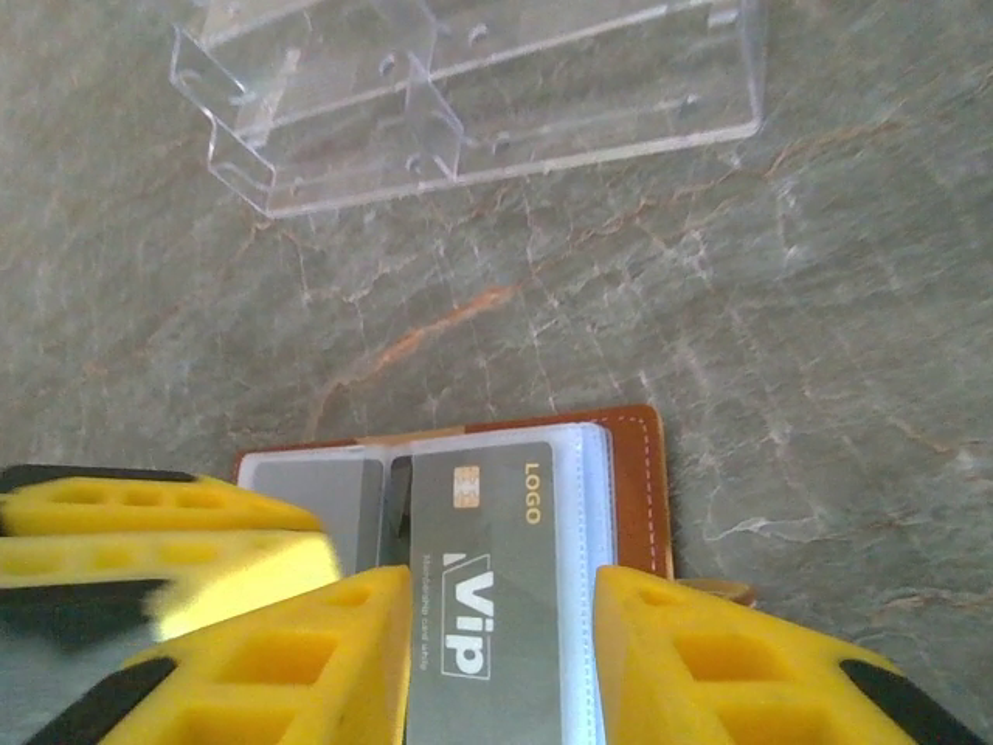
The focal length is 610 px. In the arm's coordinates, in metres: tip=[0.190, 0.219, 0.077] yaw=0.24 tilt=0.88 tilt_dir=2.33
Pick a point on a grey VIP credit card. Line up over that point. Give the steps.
Grey VIP credit card: at (494, 536)
Where the gripper would land: (645, 576)
Error right in the picture ≈ -0.033 m
Error up in the picture ≈ 0.009 m
Picture right, in the arm's axes = (cos(yaw), sin(yaw)) = (cos(0.24), sin(0.24)) = (0.971, 0.238)
Picture up, in the arm's axes = (-sin(yaw), cos(yaw)) = (-0.238, 0.971)
Move = error right · picture right + error up · picture up = -0.033 · (0.971, 0.238) + 0.009 · (-0.238, 0.971) = (-0.034, 0.001) m
Target = tip + move = (0.190, 0.219) + (-0.034, 0.001) = (0.156, 0.220) m
Length of the move = √((-0.034)² + 0.001²) = 0.034 m
Lined up before the move (within 0.02 m)? 0.034 ≥ 0.02, so no
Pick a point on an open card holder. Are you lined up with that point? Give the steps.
Open card holder: at (640, 494)
Where the gripper would land: (645, 576)
Error right in the picture ≈ 0.003 m
Error up in the picture ≈ 0.019 m
Picture right, in the arm's axes = (cos(yaw), sin(yaw)) = (cos(0.24), sin(0.24)) = (0.971, 0.238)
Picture up, in the arm's axes = (-sin(yaw), cos(yaw)) = (-0.238, 0.971)
Move = error right · picture right + error up · picture up = 0.003 · (0.971, 0.238) + 0.019 · (-0.238, 0.971) = (-0.002, 0.019) m
Target = tip + move = (0.190, 0.219) + (-0.002, 0.019) = (0.188, 0.238) m
Length of the move = √((-0.002)² + 0.019²) = 0.019 m
Lined up (within 0.02 m)? 0.019 < 0.02, so yes
